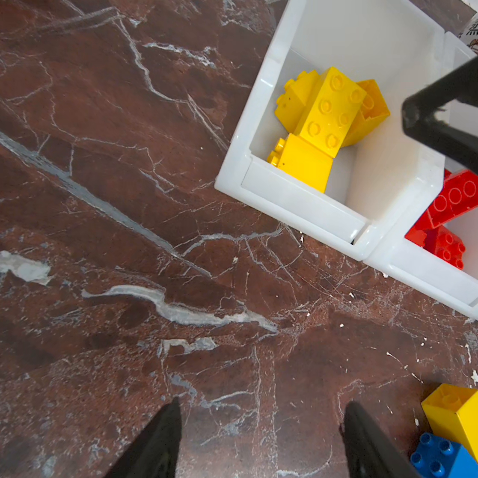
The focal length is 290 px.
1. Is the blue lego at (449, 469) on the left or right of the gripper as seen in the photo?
Hmm, right.
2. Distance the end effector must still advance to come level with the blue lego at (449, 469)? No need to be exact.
5 centimeters along the approach axis.
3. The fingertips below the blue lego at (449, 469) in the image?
No.
